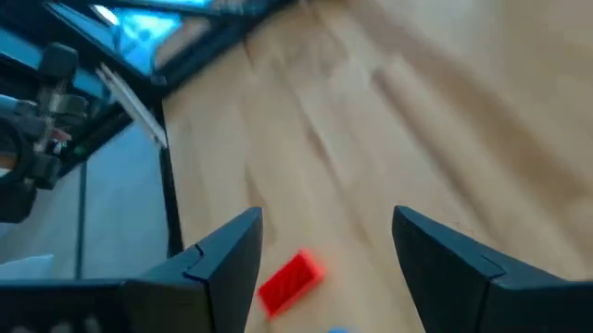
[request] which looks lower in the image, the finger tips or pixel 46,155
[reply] The finger tips
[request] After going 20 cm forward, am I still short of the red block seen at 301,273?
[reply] No
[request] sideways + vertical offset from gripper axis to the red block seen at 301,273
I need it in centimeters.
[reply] 1.1 cm left, 14.0 cm down
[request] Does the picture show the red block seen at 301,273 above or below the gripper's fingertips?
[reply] Below
